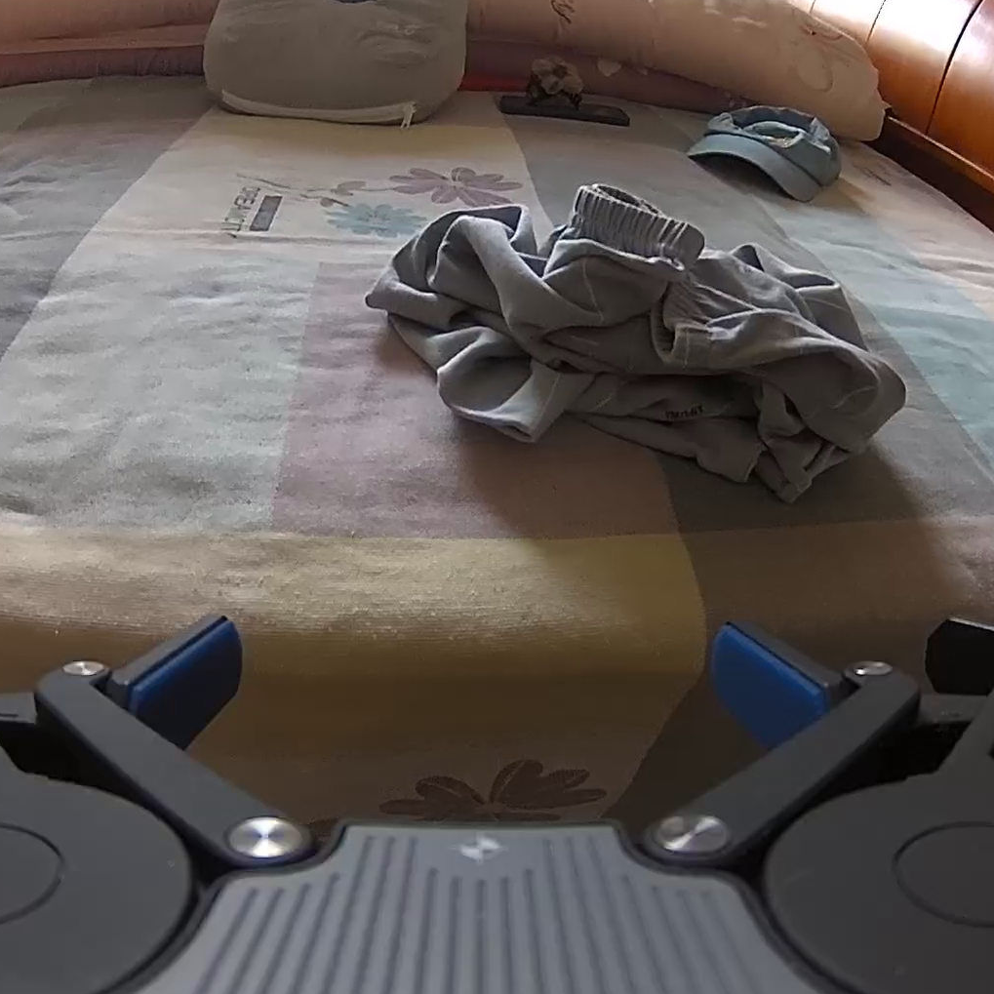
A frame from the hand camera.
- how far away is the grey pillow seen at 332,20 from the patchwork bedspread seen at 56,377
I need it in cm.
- About 59.2 centimeters.
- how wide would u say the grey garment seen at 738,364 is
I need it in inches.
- About 4.1 inches.
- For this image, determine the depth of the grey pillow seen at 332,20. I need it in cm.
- About 70.9 centimeters.
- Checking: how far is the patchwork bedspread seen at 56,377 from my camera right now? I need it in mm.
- About 327 millimeters.
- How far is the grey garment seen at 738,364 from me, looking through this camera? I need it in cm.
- About 27.8 centimeters.
